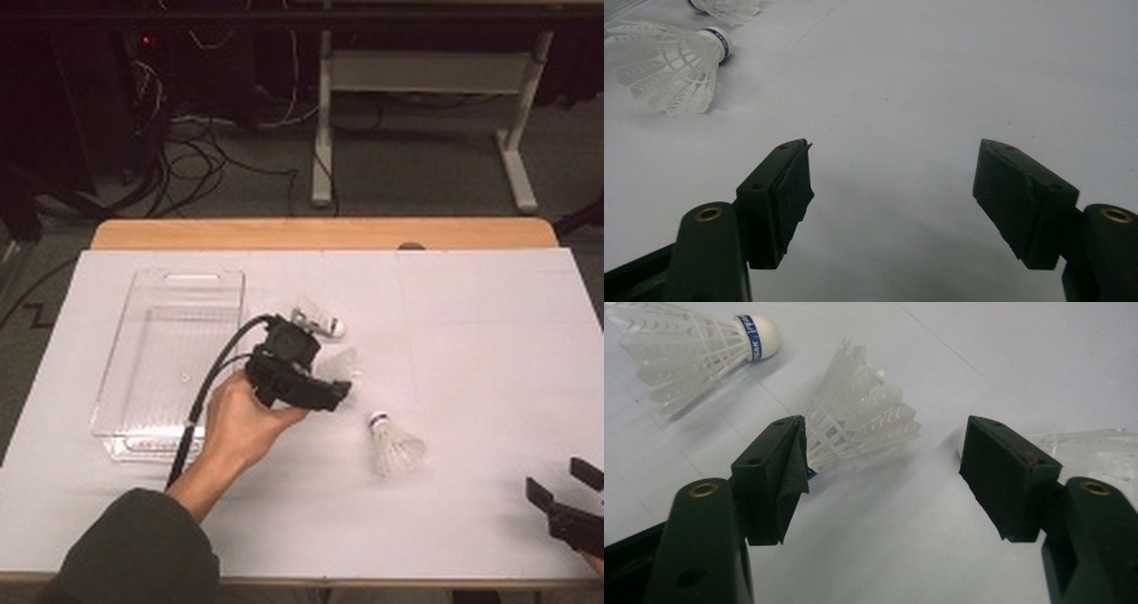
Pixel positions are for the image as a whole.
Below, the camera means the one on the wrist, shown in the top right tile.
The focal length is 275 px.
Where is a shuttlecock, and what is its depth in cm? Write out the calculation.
Position in the image: (673, 62)
Opposite edges: (661, 112), (669, 25)
Apparent span = √((669 − 661)² + (112 − 25)²) = 87 px
Physical span ≈ 5.9 cm
Distance from the camera = focal length × physical span / apparent span = 275 × 5.9 / 87 = 18.6 cm
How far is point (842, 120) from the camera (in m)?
0.169
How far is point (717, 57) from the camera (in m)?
0.202
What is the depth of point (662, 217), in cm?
13.8
